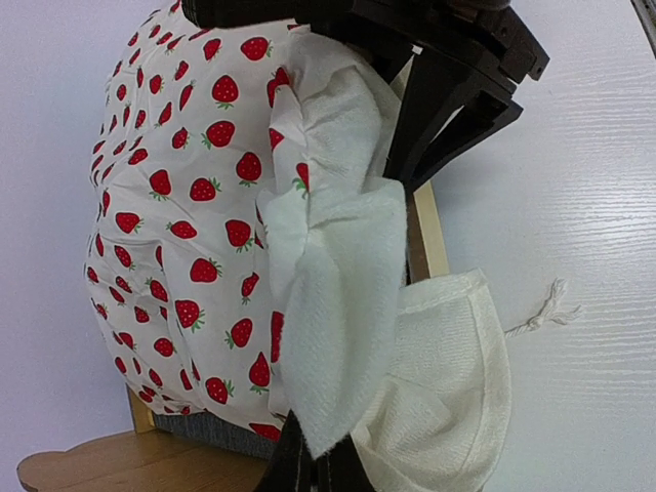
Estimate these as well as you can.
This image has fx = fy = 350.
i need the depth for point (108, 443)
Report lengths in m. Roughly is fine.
0.31 meters.
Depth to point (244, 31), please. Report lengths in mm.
189 millimeters.
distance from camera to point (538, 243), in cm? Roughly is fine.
23 centimeters.
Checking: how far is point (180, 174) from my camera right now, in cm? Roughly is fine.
20 centimeters.
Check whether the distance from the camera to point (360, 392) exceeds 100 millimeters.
No.
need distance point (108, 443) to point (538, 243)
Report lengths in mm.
476 millimeters.
